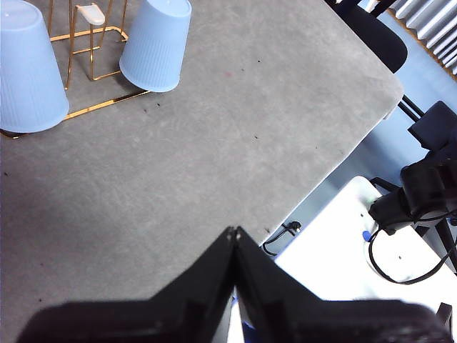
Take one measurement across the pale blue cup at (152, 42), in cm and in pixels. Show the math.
True size: about 6.9 cm
Opposite edges: (128, 38), (184, 48)
Size in pixels = sqrt((184 - 128)^2 + (48 - 38)^2) = 57 px
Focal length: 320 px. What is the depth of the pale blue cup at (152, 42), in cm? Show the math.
Depth = focal length * true size / size in pixels = 320 * 6.9 / 57 = 38.7 cm
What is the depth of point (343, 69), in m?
0.749
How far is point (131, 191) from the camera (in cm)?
41.2
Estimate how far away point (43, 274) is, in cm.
33.4
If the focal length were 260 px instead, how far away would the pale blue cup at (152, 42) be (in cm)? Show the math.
Depth = focal length * true size / size in pixels = 260 * 6.9 / 57 = 31.5 cm
